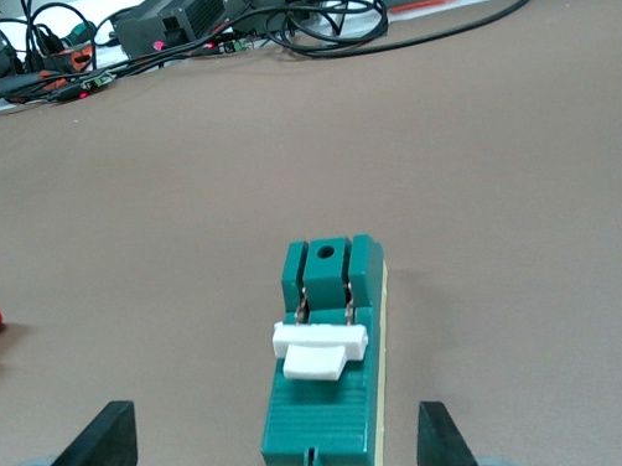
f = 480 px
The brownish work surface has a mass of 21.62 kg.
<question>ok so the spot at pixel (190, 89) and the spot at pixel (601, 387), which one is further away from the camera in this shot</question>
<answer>The farther one is the spot at pixel (190, 89).</answer>
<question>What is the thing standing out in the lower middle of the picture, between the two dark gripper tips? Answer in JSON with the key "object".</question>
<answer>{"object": "green knife switch with a white handle"}</answer>
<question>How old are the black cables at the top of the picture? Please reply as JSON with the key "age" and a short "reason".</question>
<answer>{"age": null, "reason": "The photo doesn't show how old the cables are."}</answer>
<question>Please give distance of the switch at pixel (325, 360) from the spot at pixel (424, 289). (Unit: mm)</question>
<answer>Roughly 91 millimetres.</answer>
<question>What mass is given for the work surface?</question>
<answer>It's 21.62 kg.</answer>
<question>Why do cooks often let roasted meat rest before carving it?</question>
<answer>Resting helps the meat hold on to more of its juices when it's cut.</answer>
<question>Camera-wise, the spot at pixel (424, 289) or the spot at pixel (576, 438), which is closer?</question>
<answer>The spot at pixel (576, 438) is closer to the camera.</answer>
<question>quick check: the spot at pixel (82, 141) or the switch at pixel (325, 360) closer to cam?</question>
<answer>the switch at pixel (325, 360)</answer>
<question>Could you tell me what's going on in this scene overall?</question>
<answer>A gripper is positioned over a plain brownish surface, with its two dark tips on either side of a green device with a white handle. Behind it, along the top, there is a jumble of black cables and electronic equipment, and a small bit of something red peeks in at the left edge.</answer>
